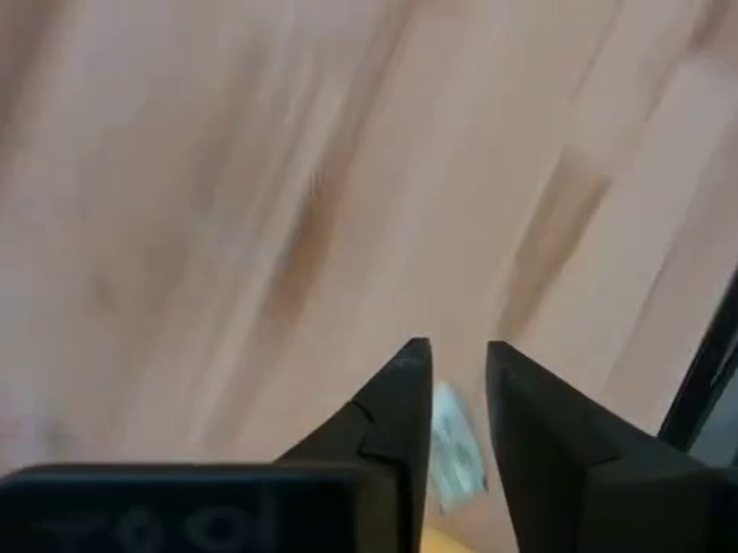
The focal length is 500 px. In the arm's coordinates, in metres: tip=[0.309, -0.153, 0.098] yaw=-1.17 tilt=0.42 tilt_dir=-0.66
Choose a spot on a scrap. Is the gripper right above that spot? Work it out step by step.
Scrap: at (452, 446)
Spot straight below the gripper: (353, 293)
Gap right in the picture ≈ 0.043 m
Gap up in the picture ≈ -0.073 m
Picture right, in the arm's axes = (cos(yaw), sin(yaw)) = (cos(-1.17), sin(-1.17)) = (0.390, -0.921)
Picture up, in the arm's axes = (-sin(yaw), cos(yaw)) = (0.921, 0.390)
Move = gap right * picture right + gap up * picture up = 0.043 * (0.390, -0.921) + (-0.073) * (0.921, 0.390) = (-0.050, -0.068) m
Target = tip + move = (0.309, -0.153) + (-0.050, -0.068) = (0.259, -0.221) m
Distance to move = sqrt((-0.050)^2 + (-0.068)^2) = 0.084 m
Lined up (within 0.02 m)? 0.084 >= 0.02, so no
